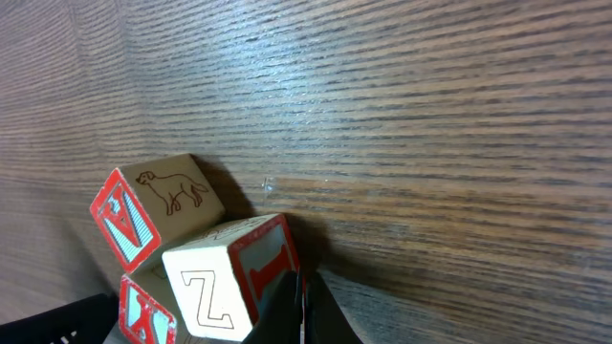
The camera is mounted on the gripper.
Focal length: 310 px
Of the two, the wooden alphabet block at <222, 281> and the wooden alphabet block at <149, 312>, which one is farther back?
the wooden alphabet block at <149, 312>
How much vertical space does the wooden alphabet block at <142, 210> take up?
3.0 centimeters
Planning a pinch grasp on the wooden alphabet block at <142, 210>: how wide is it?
4.1 centimeters
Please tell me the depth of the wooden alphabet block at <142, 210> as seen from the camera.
9.8 centimeters
